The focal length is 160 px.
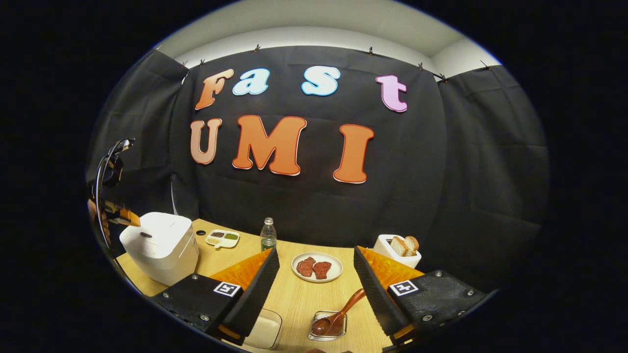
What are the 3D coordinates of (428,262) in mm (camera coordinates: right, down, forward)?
(636, 526, 592)

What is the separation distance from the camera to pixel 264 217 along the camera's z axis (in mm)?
737

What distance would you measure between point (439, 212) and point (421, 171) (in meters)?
0.284

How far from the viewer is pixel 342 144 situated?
0.672m

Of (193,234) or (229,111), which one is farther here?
(229,111)

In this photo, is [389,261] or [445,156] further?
[445,156]

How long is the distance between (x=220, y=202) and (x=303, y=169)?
19.89 inches

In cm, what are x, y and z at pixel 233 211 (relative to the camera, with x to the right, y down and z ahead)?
(-43.4, 18.7, 74.3)

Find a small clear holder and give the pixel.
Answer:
(320, 338)

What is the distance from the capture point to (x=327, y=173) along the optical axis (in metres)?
0.693

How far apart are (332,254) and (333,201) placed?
0.276 meters

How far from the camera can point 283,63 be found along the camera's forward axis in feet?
1.997

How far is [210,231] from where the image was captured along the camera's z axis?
655mm

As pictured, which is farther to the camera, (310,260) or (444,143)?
(444,143)

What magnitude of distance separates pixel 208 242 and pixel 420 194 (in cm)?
105.6

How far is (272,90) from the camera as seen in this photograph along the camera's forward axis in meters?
0.639

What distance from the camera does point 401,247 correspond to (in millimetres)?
408

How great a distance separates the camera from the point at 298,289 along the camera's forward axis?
379 millimetres
